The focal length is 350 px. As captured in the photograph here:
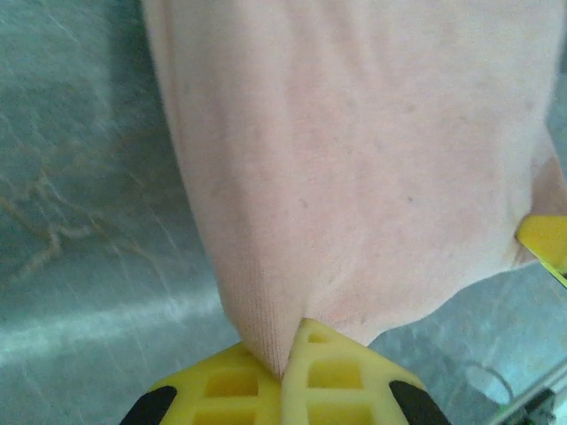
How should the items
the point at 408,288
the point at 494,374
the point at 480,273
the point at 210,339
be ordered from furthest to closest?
the point at 494,374, the point at 480,273, the point at 408,288, the point at 210,339

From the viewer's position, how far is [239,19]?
0.114 meters

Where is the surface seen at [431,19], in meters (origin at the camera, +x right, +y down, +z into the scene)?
(0.076, -0.097, 0.172)

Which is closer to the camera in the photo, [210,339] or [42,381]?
[42,381]

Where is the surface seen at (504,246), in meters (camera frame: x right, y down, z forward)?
(0.150, 0.022, 0.229)

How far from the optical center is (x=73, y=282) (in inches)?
4.49

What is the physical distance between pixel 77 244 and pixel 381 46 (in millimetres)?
149

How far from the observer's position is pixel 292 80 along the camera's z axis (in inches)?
5.32

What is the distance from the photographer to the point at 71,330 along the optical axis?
0.116 m

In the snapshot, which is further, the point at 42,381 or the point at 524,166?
the point at 524,166

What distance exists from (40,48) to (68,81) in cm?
1.0

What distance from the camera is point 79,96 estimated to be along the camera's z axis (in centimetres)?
10.5

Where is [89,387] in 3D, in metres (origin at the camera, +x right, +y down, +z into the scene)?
(-0.067, 0.062, 0.122)

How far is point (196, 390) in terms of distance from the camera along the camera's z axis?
0.064 metres

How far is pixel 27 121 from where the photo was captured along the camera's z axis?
9.9 cm

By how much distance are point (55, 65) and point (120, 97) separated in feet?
0.062

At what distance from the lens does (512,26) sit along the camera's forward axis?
0.703ft

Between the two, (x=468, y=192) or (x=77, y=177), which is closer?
(x=77, y=177)

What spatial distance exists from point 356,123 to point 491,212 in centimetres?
12.3

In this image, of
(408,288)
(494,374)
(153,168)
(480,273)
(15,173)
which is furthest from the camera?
(494,374)

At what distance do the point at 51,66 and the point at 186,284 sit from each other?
0.277 feet

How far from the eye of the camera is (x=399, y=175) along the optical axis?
0.180 m

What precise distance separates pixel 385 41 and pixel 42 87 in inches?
5.44
